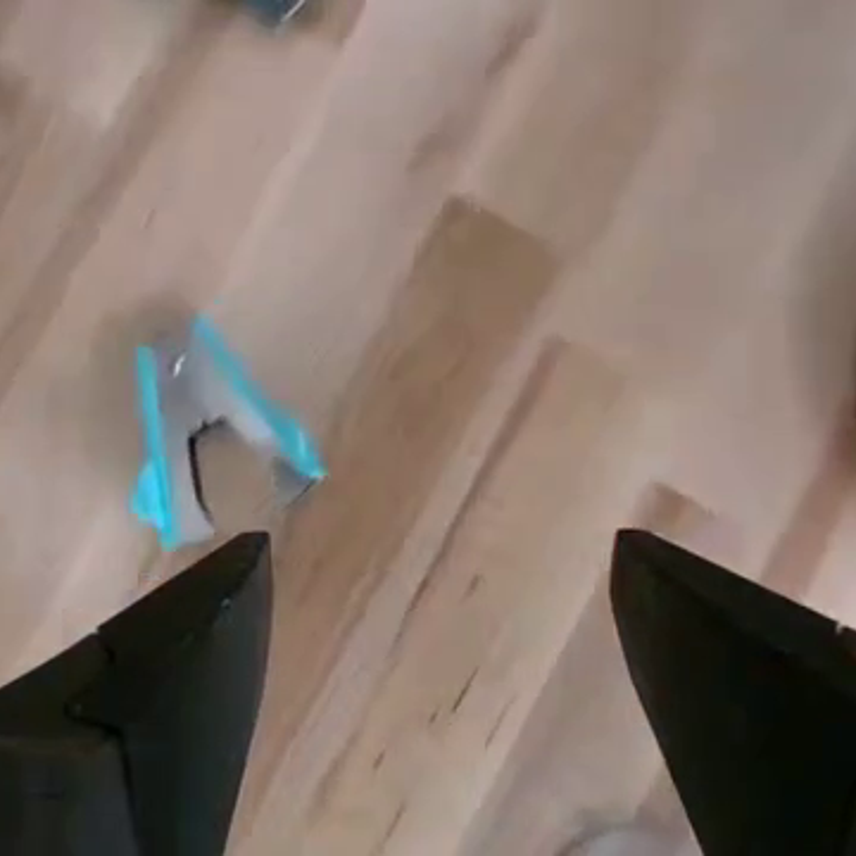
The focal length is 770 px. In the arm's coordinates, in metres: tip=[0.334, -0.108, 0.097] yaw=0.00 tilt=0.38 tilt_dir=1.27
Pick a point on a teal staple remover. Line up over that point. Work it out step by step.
Teal staple remover: pixel (200, 393)
Going straight down, the gripper lands at: (371, 495)
Error right in the image: about -0.046 m
Error up in the image: about 0.028 m
Image right, in the arm's axes = (cos(yaw), sin(yaw)) = (cos(0.00), sin(0.00)) = (1.000, 0.000)
Image up, in the arm's axes = (-sin(yaw), cos(yaw)) = (0.000, 1.000)
Move = error right * image right + error up * image up = -0.046 * (1.000, 0.000) + 0.028 * (0.000, 1.000) = (-0.046, 0.028) m
New position = tip + move = (0.334, -0.108) + (-0.046, 0.028) = (0.288, -0.080) m
Length of the move = sqrt((-0.046)^2 + 0.028^2) = 0.054 m
Lined up before the move (within 0.02 m)? 0.054 >= 0.02, so no
